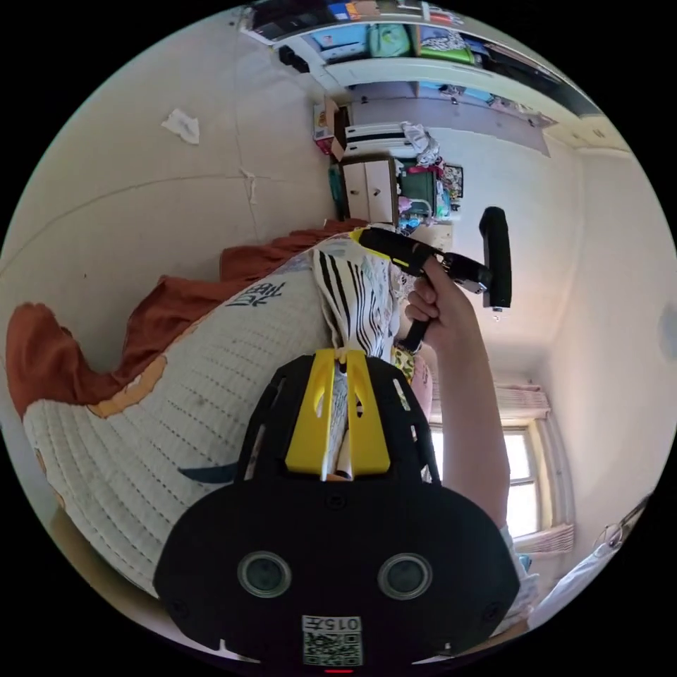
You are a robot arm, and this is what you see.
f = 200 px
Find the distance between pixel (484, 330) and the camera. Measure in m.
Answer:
Approximately 2.27 meters
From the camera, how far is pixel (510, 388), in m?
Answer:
Approximately 2.16 meters
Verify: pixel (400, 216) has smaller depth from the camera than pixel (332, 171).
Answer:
No
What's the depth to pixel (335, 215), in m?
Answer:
Approximately 1.53 meters
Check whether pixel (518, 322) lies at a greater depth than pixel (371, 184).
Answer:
Yes
